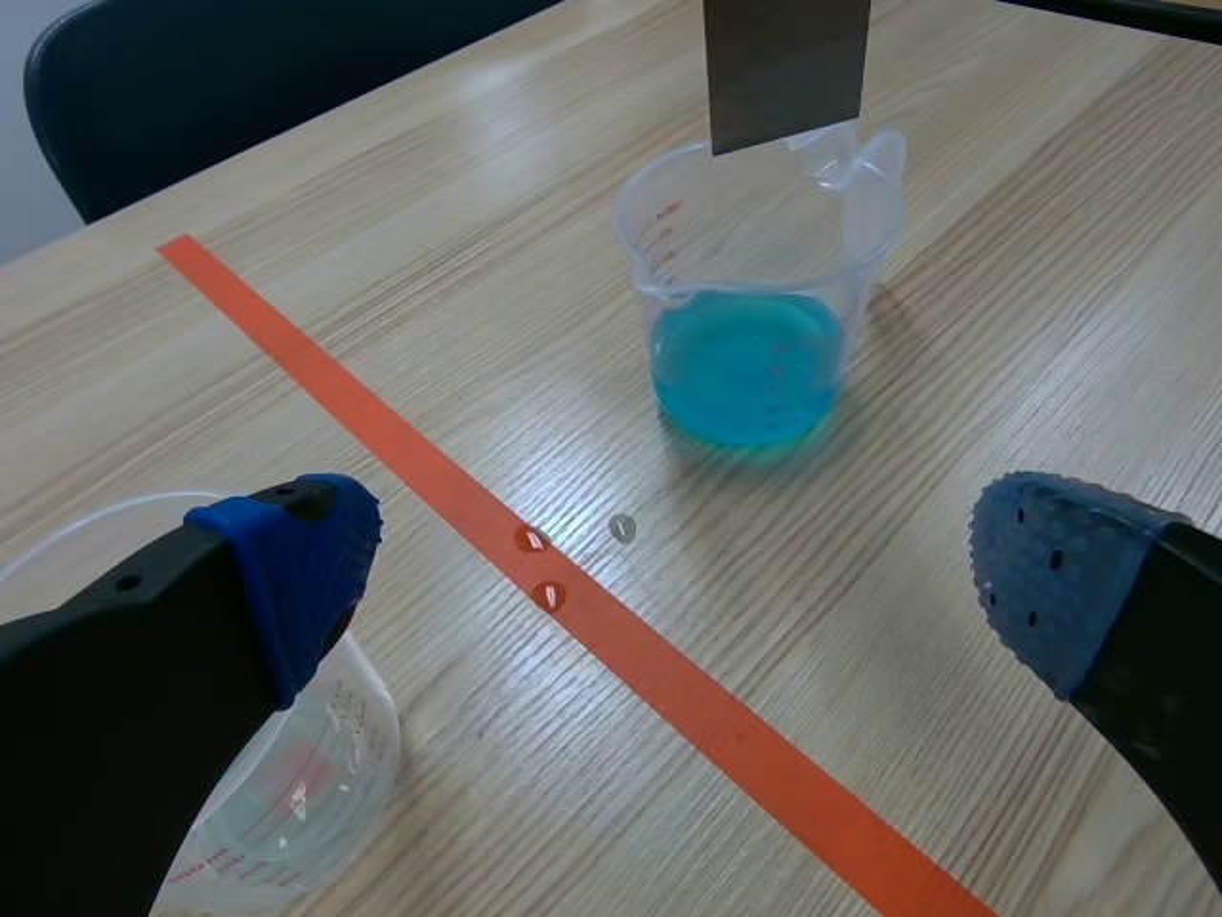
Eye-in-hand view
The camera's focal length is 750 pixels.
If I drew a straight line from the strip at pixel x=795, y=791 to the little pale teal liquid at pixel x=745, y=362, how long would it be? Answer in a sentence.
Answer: The direct distance between the strip at pixel x=795, y=791 and the little pale teal liquid at pixel x=745, y=362 works out to 13.5 cm.
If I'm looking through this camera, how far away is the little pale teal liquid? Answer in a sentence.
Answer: In this image, the depth of the little pale teal liquid is roughly 25.4 cm.
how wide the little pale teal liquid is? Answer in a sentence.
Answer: To grasp the little pale teal liquid, the gripper must open about 6.7 cm.
